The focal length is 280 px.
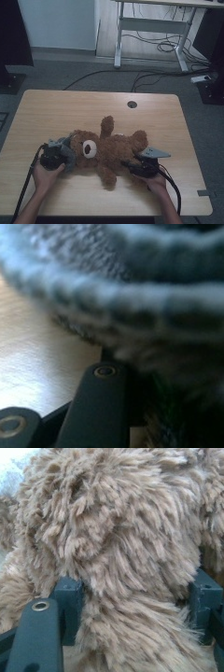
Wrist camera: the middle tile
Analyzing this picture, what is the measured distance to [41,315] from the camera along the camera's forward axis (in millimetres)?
116

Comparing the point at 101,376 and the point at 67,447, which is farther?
the point at 101,376

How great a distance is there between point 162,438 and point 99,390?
0.024 meters

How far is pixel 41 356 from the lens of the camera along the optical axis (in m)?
0.111

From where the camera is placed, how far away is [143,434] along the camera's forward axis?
0.087 meters

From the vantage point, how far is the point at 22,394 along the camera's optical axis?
105 millimetres

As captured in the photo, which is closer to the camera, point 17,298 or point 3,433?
point 3,433

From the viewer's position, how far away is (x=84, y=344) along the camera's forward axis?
0.331 feet

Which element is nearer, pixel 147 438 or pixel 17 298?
pixel 147 438

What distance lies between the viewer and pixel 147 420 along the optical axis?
0.274 ft

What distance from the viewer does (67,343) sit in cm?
10.9

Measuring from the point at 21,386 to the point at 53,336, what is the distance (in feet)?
0.074

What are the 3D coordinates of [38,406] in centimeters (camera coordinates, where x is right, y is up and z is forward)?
(-2.6, -2.5, 10.3)

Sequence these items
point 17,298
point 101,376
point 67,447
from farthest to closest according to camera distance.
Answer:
point 17,298 → point 101,376 → point 67,447

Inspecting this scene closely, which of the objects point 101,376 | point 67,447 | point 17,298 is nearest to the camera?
point 67,447

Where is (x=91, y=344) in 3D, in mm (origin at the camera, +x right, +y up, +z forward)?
(-7, -3, 100)

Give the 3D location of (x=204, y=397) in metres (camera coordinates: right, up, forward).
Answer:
(0.025, -0.016, 0.073)

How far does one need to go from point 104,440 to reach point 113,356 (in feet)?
0.130

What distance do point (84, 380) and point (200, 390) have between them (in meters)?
0.031

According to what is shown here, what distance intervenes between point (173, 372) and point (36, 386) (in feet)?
0.176

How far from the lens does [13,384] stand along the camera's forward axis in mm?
106

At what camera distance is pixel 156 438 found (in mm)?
80
